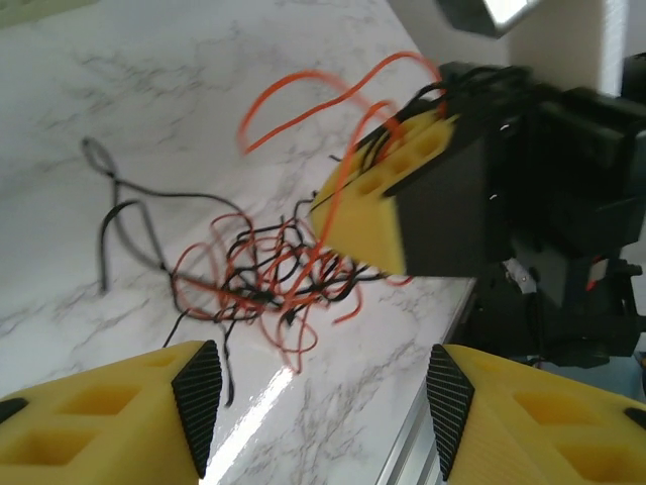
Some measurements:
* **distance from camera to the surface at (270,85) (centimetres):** 35.4
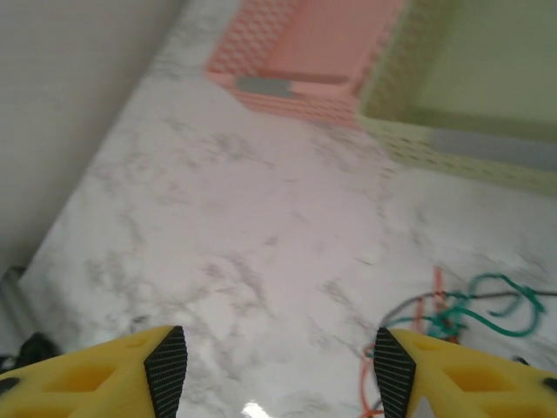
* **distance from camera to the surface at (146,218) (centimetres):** 49.7
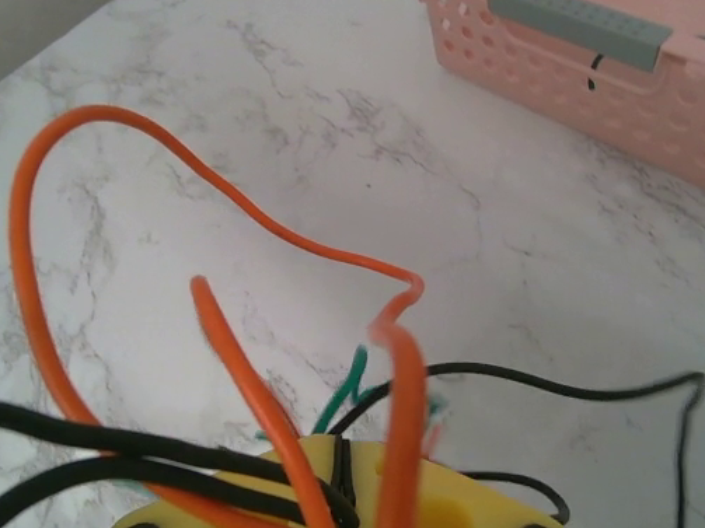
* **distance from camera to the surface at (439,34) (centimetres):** 31.5
